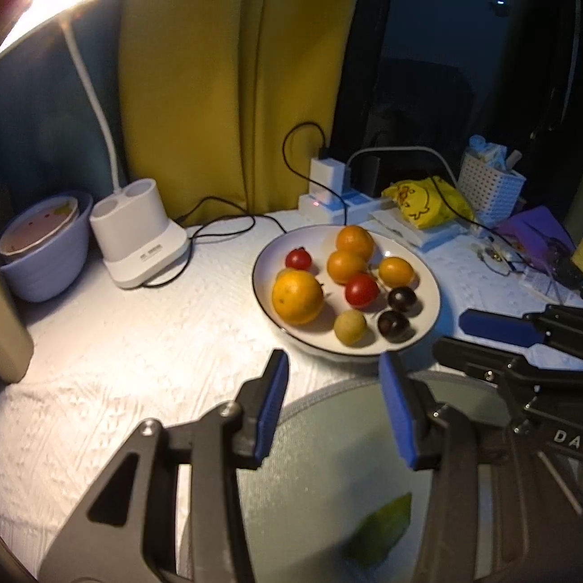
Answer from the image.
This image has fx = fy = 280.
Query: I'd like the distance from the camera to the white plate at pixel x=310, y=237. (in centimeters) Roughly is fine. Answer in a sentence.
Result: Relative to the camera, the white plate at pixel x=310, y=237 sits at a depth of 30 cm.
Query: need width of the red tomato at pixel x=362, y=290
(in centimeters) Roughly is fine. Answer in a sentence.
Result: The red tomato at pixel x=362, y=290 has a width of 3 cm.
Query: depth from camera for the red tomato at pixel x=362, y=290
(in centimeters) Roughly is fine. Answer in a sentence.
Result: The camera is separated from the red tomato at pixel x=362, y=290 by 24 cm.
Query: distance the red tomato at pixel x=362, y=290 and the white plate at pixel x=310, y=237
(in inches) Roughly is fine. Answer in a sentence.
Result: As the crow flies, the red tomato at pixel x=362, y=290 to the white plate at pixel x=310, y=237 is 4 in.
